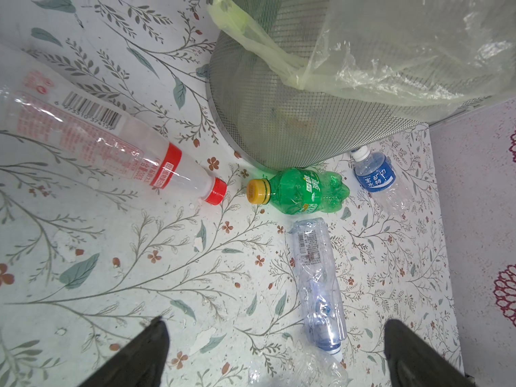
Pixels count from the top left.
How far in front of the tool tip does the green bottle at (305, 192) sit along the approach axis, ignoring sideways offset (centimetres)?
In the pointing direction, the distance still to close between the jaws and the green bottle at (305, 192) is 21.2 centimeters.
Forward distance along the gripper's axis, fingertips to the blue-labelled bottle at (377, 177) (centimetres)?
Along the tool axis, the blue-labelled bottle at (377, 177) sits beyond the tool tip by 34.4 centimeters.
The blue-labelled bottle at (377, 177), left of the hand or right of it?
To grasp the blue-labelled bottle at (377, 177), the jaws have to slide right.
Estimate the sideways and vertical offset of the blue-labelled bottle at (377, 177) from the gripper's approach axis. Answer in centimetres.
In the tool frame, pointing the fingers straight at the blue-labelled bottle at (377, 177) calls for a shift of 18.1 centimeters to the right and 6.9 centimeters down.
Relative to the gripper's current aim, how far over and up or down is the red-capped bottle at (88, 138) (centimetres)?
Lining up the fingers on the red-capped bottle at (88, 138) means moving them 15.1 centimeters to the left and 5.0 centimeters up.
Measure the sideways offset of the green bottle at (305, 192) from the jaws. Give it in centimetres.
To line the gripper up with the green bottle at (305, 192), it needs to move 2.9 centimeters to the right.
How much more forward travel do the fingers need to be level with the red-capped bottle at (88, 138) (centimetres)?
The forward distance from the fingertips along the approach axis to the red-capped bottle at (88, 138) is 11.8 centimeters.
